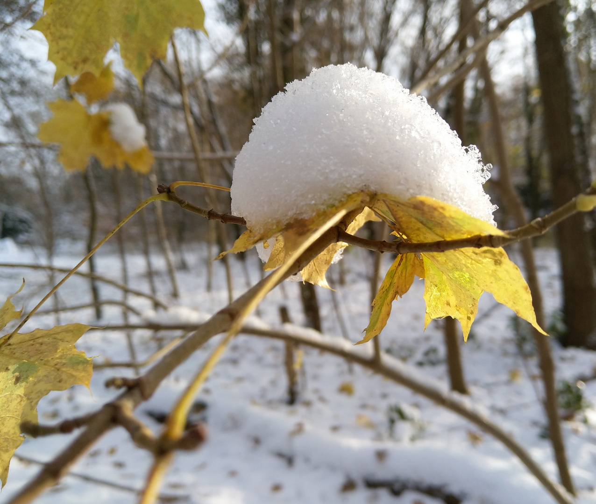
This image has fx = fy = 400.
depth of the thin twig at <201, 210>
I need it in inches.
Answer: 6.3 in
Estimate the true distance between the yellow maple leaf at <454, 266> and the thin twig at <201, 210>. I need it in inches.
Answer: 4.1 in
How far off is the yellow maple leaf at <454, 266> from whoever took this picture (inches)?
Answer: 6.4 in
